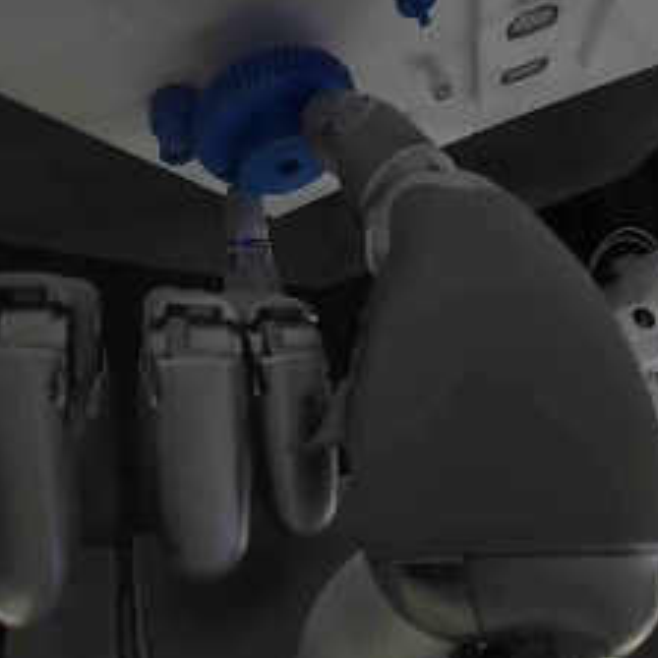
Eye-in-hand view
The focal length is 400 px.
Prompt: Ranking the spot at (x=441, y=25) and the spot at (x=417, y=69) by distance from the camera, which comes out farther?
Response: Probably the spot at (x=417, y=69).

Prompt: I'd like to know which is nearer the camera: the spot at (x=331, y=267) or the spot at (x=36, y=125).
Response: It looks like the spot at (x=36, y=125) is nearer.

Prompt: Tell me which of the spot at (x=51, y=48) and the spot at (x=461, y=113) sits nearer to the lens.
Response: Closer: the spot at (x=51, y=48)

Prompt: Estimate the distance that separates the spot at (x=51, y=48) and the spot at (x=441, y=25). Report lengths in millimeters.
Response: roughly 147 mm

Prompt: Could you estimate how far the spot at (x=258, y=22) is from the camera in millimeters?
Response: That's 116 mm.

